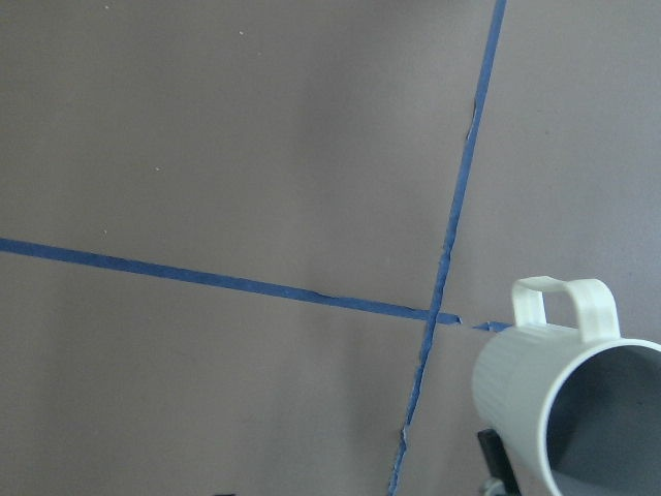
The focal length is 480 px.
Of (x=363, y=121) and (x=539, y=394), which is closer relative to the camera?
(x=539, y=394)

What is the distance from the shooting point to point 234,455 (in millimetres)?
403

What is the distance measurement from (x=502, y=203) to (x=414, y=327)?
138 millimetres

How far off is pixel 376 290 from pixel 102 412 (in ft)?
0.791

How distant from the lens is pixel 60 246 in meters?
0.359

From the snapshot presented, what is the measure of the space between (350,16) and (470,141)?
14.6cm

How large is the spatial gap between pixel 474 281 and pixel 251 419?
0.230 meters

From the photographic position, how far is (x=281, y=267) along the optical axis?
0.397 meters

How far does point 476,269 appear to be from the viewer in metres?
0.437

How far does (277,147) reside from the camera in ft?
1.269

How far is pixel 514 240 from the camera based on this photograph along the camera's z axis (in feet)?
1.455

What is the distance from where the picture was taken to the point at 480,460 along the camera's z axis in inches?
18.01

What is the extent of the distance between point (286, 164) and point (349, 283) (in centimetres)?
11.3

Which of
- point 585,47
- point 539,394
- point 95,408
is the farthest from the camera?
point 585,47

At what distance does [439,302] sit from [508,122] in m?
0.173

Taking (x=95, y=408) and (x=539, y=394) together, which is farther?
(x=95, y=408)

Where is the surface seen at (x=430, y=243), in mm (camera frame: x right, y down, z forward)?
(88, -7, 425)

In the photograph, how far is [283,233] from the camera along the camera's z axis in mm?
395

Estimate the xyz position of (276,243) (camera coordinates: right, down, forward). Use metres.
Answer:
(-0.045, -0.006, 0.394)

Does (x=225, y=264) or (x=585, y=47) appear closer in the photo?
(x=225, y=264)

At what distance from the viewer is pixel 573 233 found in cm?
45.7

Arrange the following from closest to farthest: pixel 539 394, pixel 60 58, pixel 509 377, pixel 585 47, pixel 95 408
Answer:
pixel 539 394
pixel 509 377
pixel 60 58
pixel 95 408
pixel 585 47

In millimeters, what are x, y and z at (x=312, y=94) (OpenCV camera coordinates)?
(-15, -126, 389)
